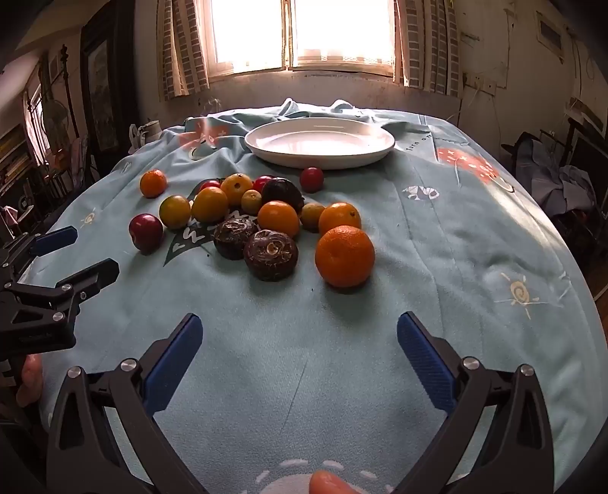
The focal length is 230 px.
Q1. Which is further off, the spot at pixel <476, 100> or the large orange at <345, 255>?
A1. The spot at pixel <476, 100> is further away.

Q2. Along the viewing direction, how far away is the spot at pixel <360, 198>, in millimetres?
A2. Roughly 262 millimetres.

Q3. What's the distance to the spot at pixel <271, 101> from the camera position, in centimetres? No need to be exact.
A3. Somewhere near 108 centimetres.

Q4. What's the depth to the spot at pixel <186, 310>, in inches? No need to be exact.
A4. The spot at pixel <186, 310> sits about 6 inches away.

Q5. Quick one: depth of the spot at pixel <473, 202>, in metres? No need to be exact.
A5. The spot at pixel <473, 202> sits about 0.24 metres away.

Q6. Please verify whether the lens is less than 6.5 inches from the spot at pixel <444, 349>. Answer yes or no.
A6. Yes.

